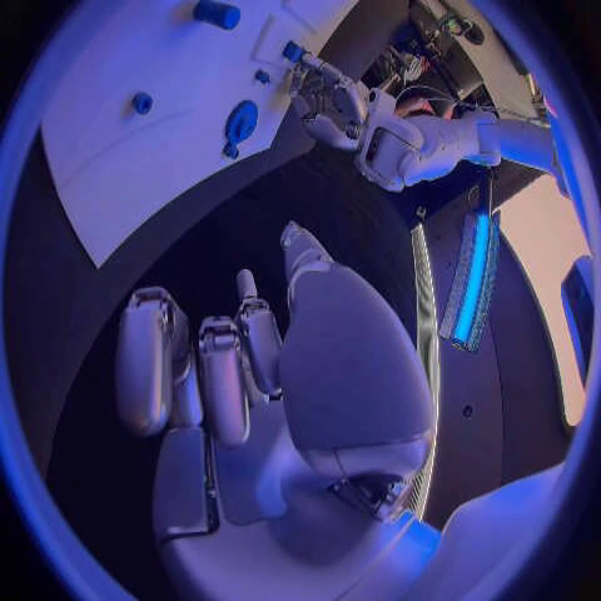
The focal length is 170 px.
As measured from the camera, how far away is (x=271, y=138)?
319mm

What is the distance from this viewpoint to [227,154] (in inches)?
8.83

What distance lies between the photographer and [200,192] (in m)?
0.26

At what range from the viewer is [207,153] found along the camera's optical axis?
0.635 feet

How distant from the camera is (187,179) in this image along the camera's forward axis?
0.20m

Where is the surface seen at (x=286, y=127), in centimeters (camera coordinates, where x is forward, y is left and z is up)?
(34.1, 2.3, 35.0)

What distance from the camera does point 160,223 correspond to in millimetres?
209

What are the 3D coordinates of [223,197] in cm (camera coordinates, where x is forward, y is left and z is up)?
(34.7, 16.8, 19.3)

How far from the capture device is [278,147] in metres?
0.40

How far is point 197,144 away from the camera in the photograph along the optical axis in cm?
16.4

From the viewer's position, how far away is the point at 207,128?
157mm
